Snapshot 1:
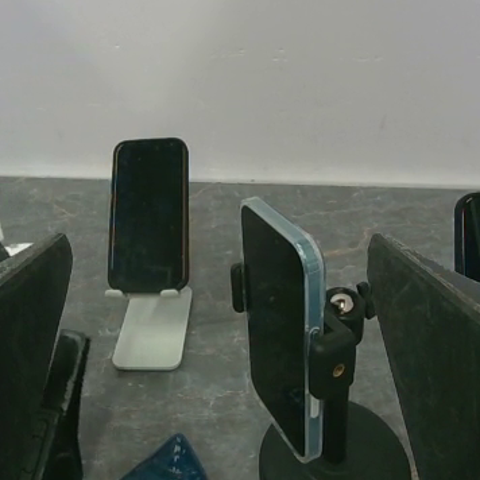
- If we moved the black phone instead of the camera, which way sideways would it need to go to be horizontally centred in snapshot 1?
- Right.
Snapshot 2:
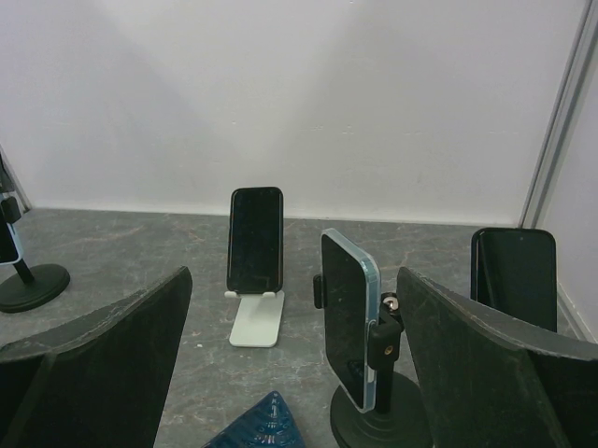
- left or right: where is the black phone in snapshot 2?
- Right.
